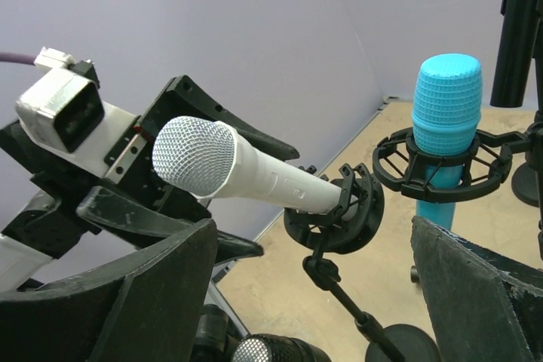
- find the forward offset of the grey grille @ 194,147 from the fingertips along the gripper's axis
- The forward distance from the fingertips along the tool axis to the grey grille @ 194,147 is 5.8 cm.
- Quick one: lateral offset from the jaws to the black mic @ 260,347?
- The lateral move that lines the hand up with the black mic @ 260,347 is 3.5 cm to the left.
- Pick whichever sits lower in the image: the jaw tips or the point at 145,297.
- In the image, the point at 145,297 appears lower than the jaw tips.
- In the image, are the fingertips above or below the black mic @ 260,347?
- The fingertips appear above the black mic @ 260,347 in the image.
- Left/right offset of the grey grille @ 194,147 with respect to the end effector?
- Laterally, the grey grille @ 194,147 lies away from the gripper tips by 6.5 cm to the left.
